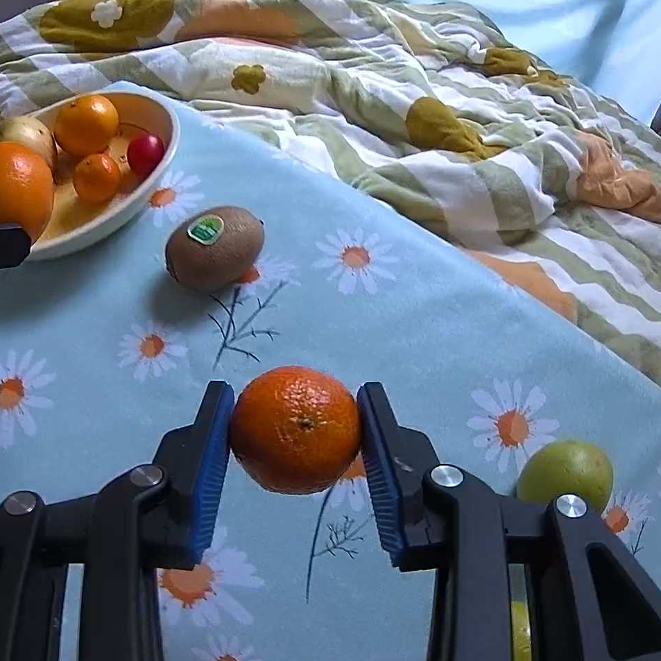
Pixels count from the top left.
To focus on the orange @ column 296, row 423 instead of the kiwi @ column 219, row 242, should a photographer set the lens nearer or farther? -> nearer
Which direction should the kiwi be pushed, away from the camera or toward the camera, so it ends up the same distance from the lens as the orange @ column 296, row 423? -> toward the camera
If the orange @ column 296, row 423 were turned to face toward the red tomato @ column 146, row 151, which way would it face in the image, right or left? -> left
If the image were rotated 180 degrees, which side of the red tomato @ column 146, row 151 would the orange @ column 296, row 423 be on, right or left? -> left
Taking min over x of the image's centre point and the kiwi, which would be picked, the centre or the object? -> the object
